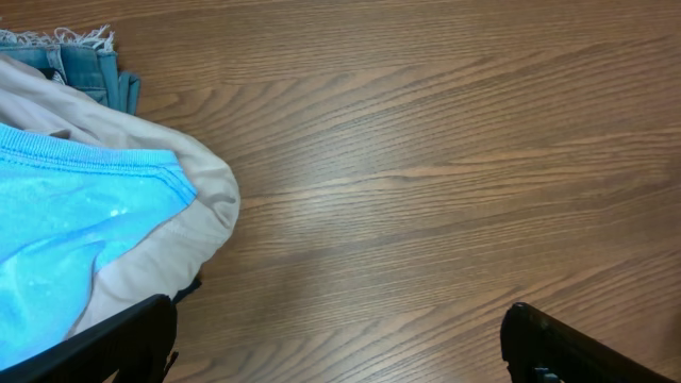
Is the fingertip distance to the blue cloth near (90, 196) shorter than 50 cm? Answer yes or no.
Yes.
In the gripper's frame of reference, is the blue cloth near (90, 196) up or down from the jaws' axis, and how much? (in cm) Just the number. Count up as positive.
-3.7
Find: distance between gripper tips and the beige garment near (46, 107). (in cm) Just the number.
27.3
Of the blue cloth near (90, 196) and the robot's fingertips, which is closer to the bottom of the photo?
The robot's fingertips.
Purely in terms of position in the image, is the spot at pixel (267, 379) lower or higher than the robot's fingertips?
Lower.
